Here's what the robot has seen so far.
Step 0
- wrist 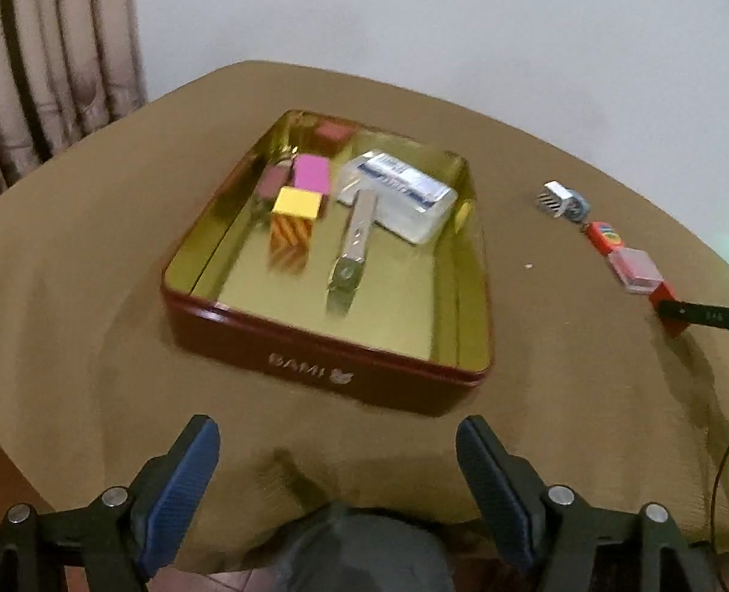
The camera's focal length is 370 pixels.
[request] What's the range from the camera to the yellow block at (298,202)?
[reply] I'd estimate 0.244 m.
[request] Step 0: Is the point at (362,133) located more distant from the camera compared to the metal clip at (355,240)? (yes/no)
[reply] Yes
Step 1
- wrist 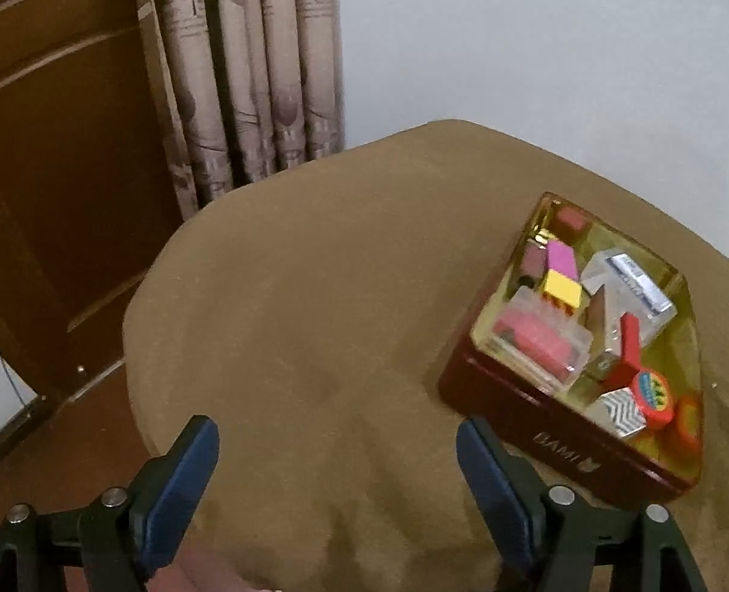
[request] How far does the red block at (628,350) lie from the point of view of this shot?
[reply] Approximately 0.206 m.
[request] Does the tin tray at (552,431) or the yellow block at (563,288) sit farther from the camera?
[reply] The yellow block, by depth.
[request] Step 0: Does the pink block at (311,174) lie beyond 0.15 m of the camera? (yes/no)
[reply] Yes
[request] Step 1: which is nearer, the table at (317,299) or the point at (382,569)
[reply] That would be the point at (382,569).
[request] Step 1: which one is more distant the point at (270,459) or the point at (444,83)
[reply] The point at (444,83) is further.
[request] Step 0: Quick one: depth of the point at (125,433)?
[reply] Close to 0.163 m.
